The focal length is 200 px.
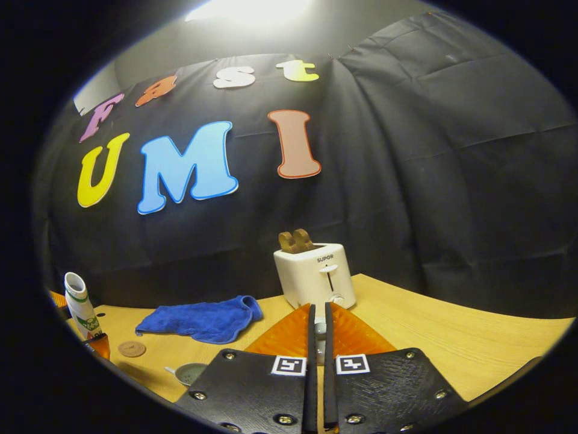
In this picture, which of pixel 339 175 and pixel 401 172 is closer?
pixel 401 172

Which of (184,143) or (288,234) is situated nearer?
(288,234)

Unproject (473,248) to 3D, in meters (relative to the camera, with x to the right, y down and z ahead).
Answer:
(0.440, 0.083, 0.296)

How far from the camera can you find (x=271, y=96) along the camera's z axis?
688mm

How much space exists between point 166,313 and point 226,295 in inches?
8.60

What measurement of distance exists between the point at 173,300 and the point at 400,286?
760 millimetres

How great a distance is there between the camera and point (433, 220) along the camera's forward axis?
40.7 cm

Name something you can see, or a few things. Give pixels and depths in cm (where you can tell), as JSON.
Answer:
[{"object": "teapot lid", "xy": [320, 336]}, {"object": "water bottle", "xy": [78, 304]}, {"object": "blue cloth", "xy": [201, 319], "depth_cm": 38.1}, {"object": "round brown coaster", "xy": [130, 348]}, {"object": "open teapot", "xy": [189, 372]}]

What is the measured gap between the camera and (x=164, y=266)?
514 mm

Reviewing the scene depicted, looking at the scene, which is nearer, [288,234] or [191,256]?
[288,234]

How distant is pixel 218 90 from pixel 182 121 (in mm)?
235

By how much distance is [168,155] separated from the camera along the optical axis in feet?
1.778

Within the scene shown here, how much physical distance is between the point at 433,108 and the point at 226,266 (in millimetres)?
832

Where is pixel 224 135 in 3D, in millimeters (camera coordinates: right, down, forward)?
(-238, -327, 608)

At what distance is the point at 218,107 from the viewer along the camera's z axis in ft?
2.035

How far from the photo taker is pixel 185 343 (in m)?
0.292

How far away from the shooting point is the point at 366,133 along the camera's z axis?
2.039ft

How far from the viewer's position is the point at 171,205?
0.534 meters
